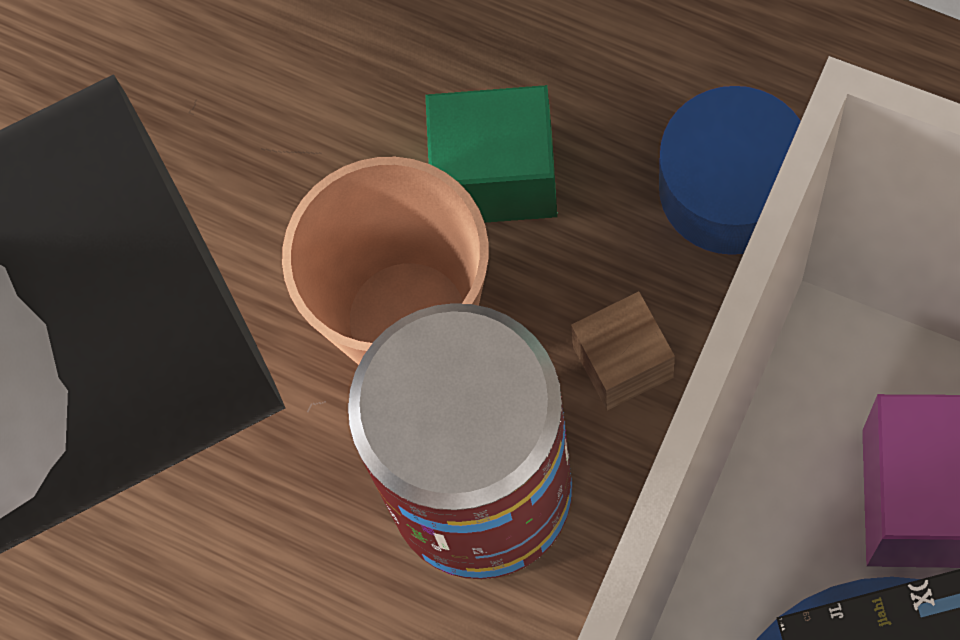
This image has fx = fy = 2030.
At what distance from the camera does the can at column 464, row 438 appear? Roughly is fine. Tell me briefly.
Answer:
The depth is 62 cm.
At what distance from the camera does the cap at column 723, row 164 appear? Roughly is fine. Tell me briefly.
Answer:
The depth is 74 cm.
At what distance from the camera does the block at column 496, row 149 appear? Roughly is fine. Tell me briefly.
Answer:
The depth is 73 cm.
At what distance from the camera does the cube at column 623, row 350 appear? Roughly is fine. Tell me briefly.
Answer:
The depth is 72 cm.
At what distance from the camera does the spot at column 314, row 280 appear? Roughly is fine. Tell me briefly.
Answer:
The depth is 71 cm.
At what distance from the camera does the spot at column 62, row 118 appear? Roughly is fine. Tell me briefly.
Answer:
The depth is 49 cm.
